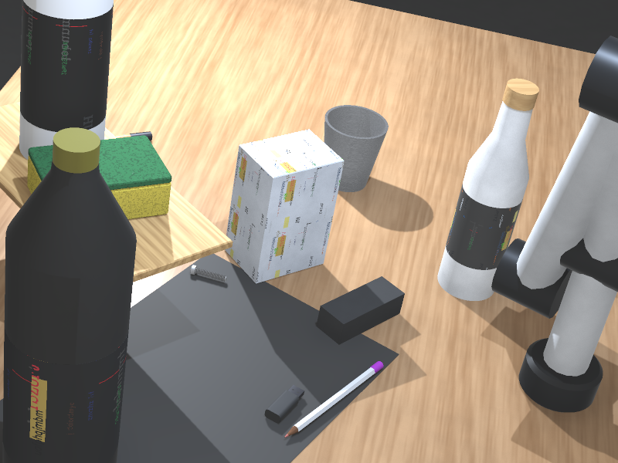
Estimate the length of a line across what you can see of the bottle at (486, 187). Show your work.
Physical span ≈ 5.8 cm
Endpoints: (464, 181), (522, 197)
Apparent span = √((522 − 464)² + (197 − 181)²) = 60 px
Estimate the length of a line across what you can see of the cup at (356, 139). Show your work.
Physical span ≈ 9.5 cm
Endpoints: (356, 106), (356, 190)
Apparent span = 190 − 106 = 84 px
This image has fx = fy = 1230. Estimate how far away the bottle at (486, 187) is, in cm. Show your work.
Distance = focal length × physical span / apparent span = 1230 × 5.8 / 60 = 118.9 cm
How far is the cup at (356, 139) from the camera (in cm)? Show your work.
Distance = focal length × physical span / apparent span = 1230 × 9.5 / 84 = 139.1 cm
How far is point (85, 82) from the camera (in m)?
1.055
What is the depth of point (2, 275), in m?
1.158
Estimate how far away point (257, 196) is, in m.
1.164
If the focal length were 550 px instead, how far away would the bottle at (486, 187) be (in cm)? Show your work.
Distance = focal length × physical span / apparent span = 550 × 5.8 / 60 = 53.2 cm
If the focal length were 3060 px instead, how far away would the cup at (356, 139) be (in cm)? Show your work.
Distance = focal length × physical span / apparent span = 3060 × 9.5 / 84 = 346.1 cm
